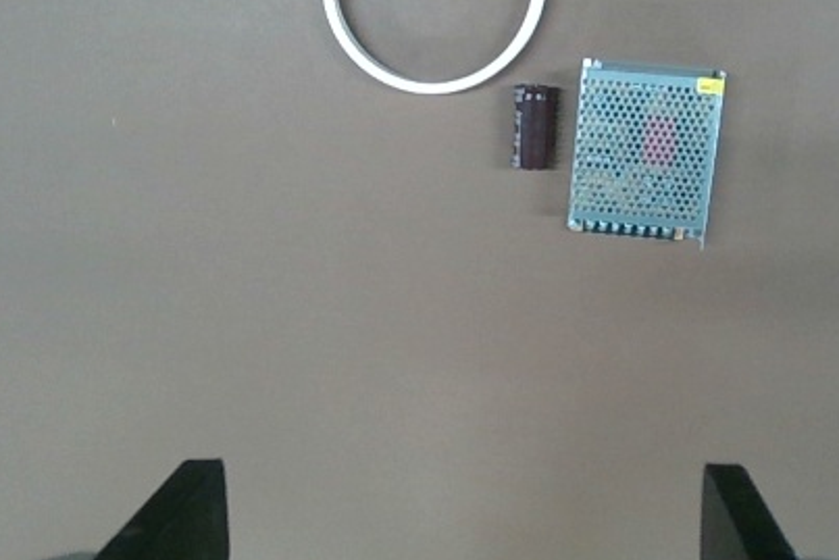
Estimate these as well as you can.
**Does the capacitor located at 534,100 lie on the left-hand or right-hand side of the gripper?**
right

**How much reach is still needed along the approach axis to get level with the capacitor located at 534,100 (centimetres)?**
43.2 centimetres

